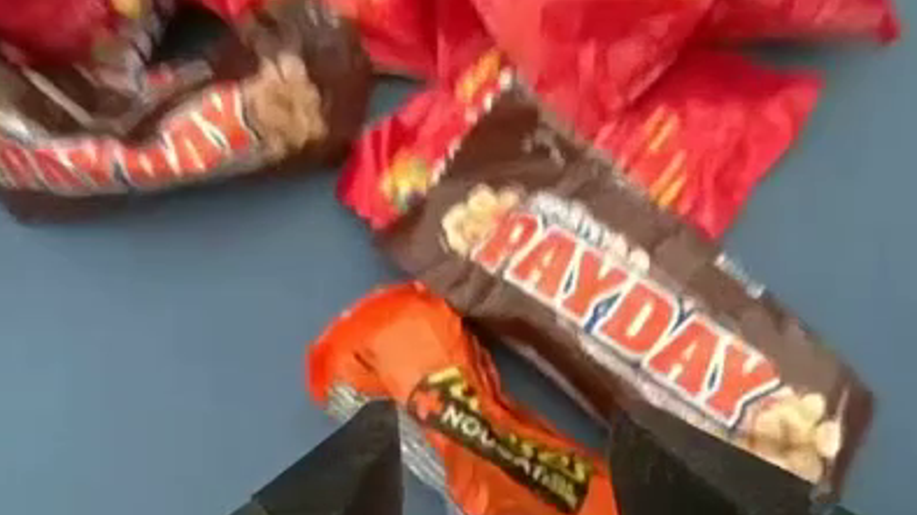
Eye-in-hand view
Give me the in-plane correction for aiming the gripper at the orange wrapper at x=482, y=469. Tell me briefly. Roughly 0.2 centimetres to the left and 0.8 centimetres down.
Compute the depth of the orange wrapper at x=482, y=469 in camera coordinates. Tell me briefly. Roughly 11.9 centimetres from the viewpoint.
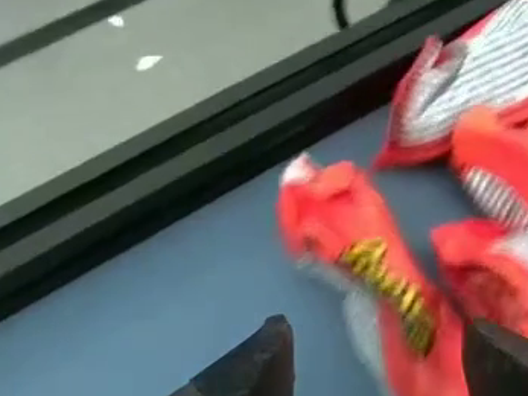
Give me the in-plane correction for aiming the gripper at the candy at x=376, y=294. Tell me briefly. Roughly 0.1 centimetres to the right and 0.7 centimetres up.
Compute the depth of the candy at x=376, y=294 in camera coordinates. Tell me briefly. Roughly 11.9 centimetres from the viewpoint.
